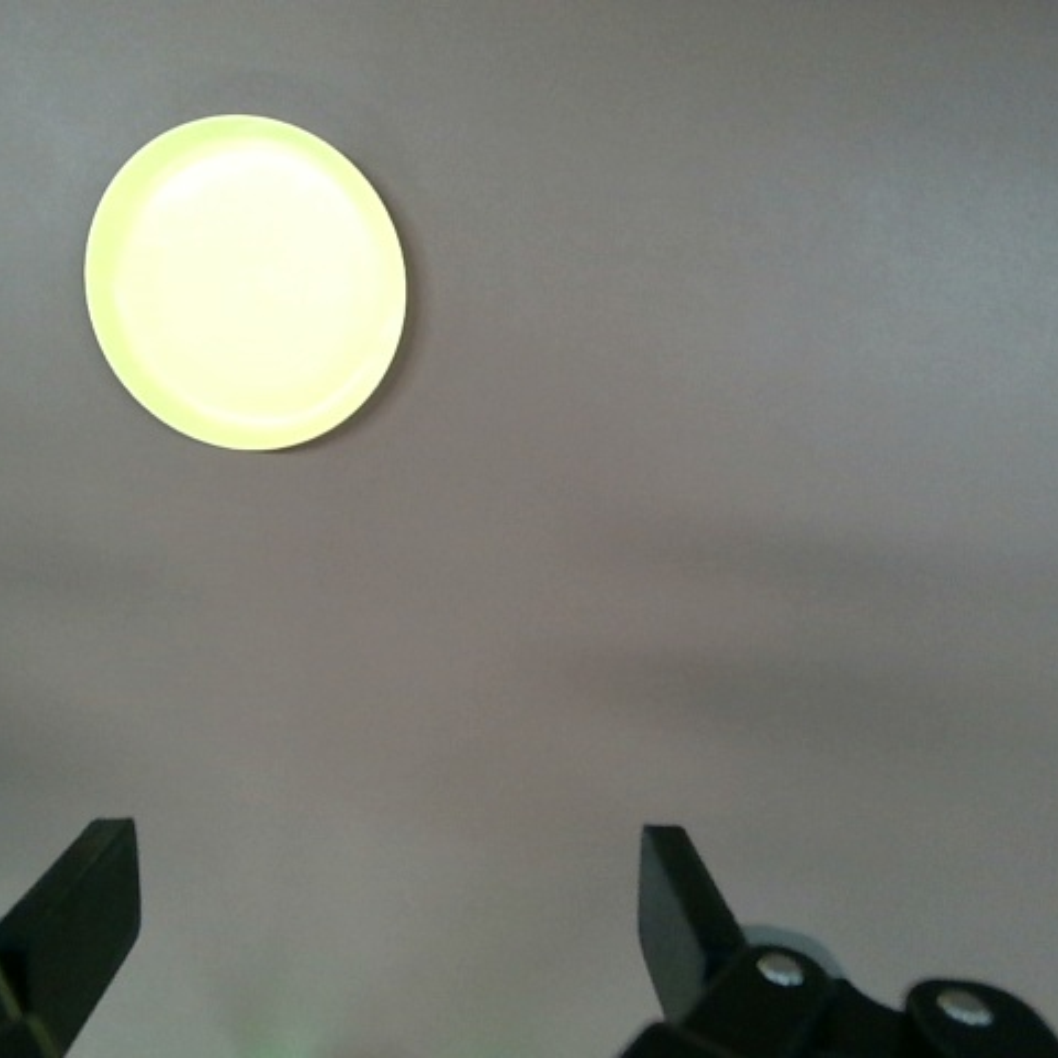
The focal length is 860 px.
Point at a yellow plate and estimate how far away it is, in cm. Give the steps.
Pixel: (247, 285)
Edge pixels: (245, 115), (245, 448)
Size in pixels = 448 - 115 = 333 px
Physical size: about 18.7 cm
Depth = focal length * physical size / size in pixels = 860 * 18.7 / 333 = 48.3 cm
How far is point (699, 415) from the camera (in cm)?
51.6
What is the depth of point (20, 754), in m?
0.582
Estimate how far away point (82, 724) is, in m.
0.576
